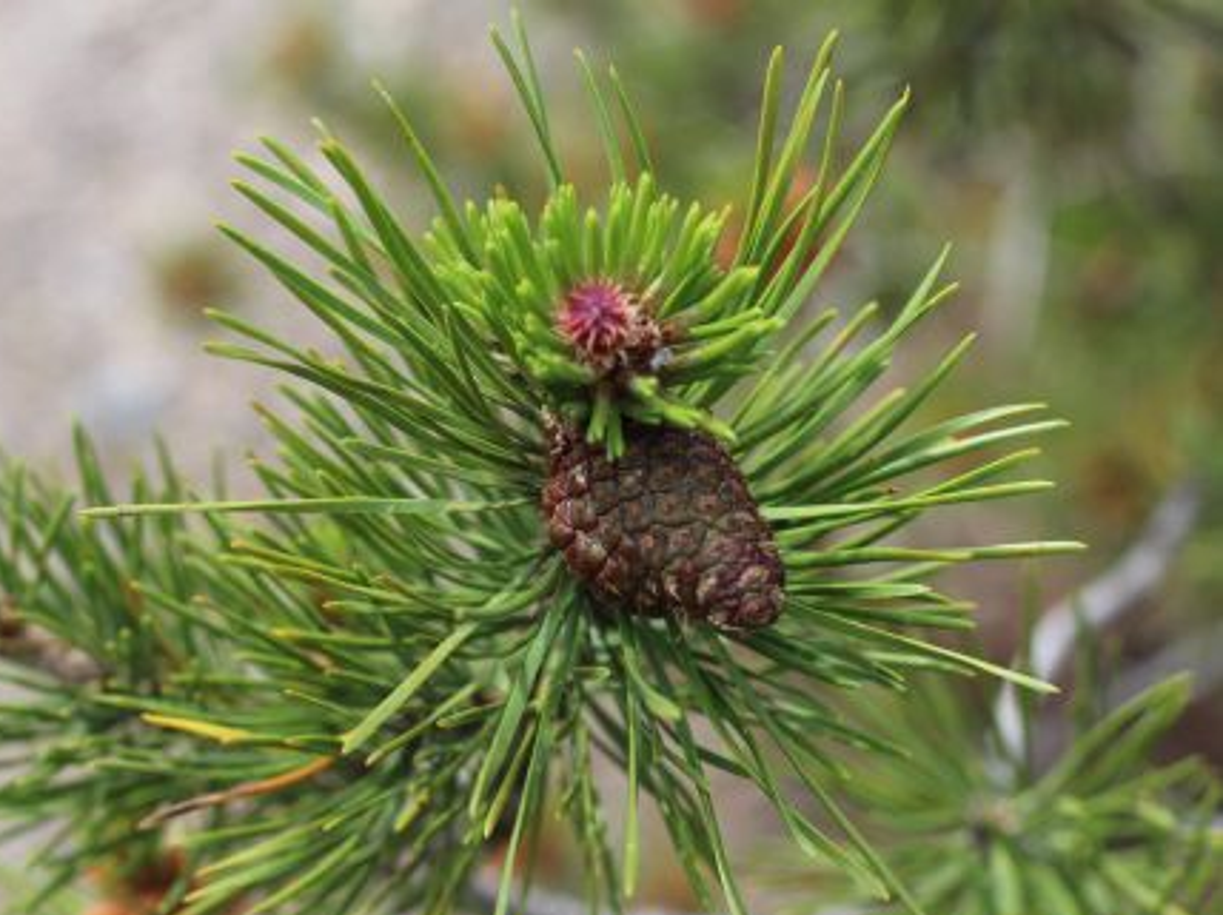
Does the pine cone @ 662,528 measure wider than 0.7 inches across?
Yes.
what length is the pine cone @ 662,528
Use inches.
About 1.7 inches.
